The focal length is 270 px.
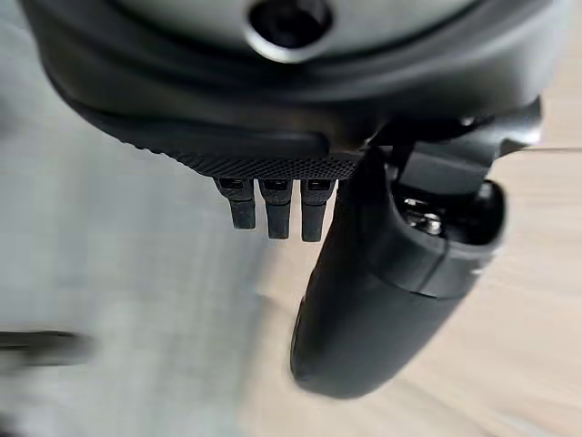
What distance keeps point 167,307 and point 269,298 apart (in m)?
0.253

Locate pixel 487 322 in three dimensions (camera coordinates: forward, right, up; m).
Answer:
(0.380, 0.254, -0.130)

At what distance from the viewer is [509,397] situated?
34.7cm

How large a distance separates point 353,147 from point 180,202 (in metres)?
0.574

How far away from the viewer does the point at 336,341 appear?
74 millimetres

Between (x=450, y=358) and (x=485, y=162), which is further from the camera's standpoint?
(x=450, y=358)

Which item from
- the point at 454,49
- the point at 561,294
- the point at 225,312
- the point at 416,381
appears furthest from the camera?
the point at 225,312

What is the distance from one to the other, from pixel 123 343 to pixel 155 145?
0.643 m

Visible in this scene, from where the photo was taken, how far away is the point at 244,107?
0.053 m

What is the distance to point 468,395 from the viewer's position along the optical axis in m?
0.393

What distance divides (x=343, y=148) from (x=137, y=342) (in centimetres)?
66.9

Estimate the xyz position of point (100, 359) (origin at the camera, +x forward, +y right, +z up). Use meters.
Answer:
(0.531, -0.397, -0.253)

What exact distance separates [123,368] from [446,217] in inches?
27.80

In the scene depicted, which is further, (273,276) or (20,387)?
(273,276)

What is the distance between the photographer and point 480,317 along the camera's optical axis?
38.7 centimetres

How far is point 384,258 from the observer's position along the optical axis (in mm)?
56

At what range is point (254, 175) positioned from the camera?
10.1cm

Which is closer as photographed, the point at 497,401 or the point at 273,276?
the point at 497,401

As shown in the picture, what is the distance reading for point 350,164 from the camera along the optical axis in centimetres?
8.7

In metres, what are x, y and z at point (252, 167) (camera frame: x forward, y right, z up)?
(0.093, -0.018, 0.021)

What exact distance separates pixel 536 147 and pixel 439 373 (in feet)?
1.155

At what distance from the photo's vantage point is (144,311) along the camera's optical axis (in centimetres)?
56.6

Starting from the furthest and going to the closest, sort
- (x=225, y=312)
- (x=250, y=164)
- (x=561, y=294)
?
(x=225, y=312)
(x=561, y=294)
(x=250, y=164)
